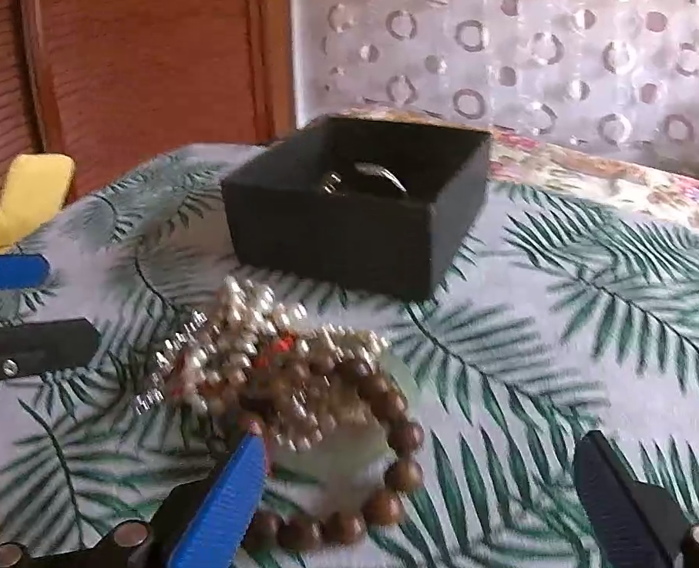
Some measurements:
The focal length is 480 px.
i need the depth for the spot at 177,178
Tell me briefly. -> Somewhere near 0.435 meters.
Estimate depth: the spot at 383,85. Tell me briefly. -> Estimated at 2.126 meters.
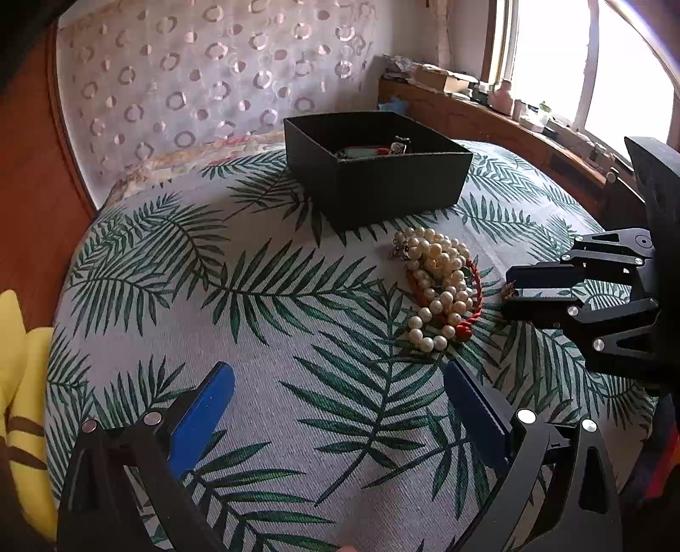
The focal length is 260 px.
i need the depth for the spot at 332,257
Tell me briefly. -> Somewhere near 0.172 meters.
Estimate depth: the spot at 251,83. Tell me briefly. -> Estimated at 1.345 meters.
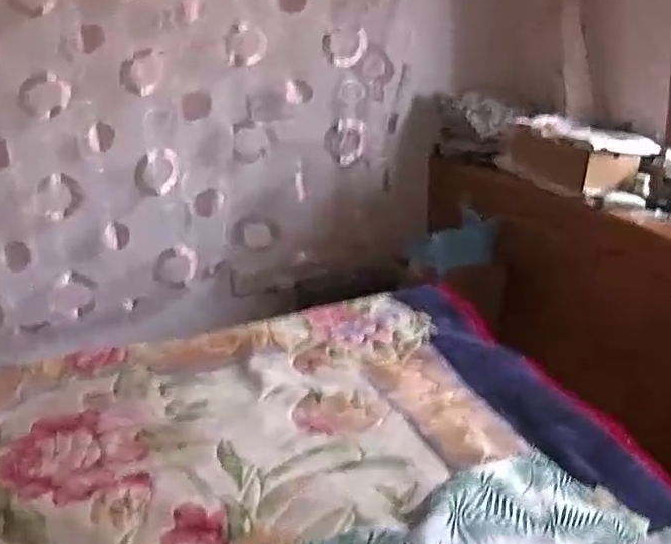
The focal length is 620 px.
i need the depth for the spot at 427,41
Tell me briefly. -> Somewhere near 2.084 meters.
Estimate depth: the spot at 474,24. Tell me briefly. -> Estimated at 2.140 meters.
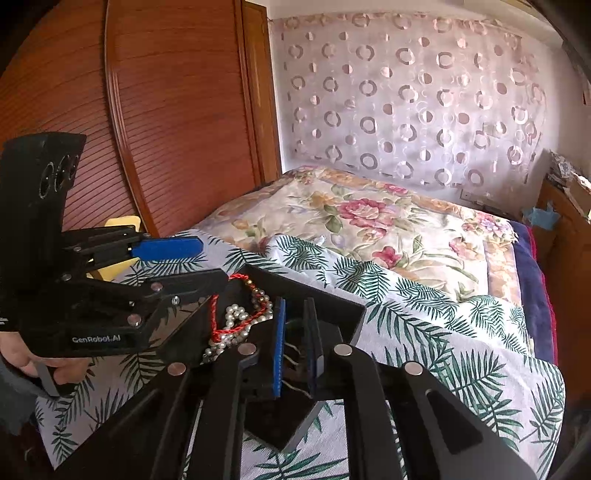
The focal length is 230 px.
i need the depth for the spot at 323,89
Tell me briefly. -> Somewhere near 1.586 meters.
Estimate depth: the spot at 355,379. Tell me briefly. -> Estimated at 0.062 meters.
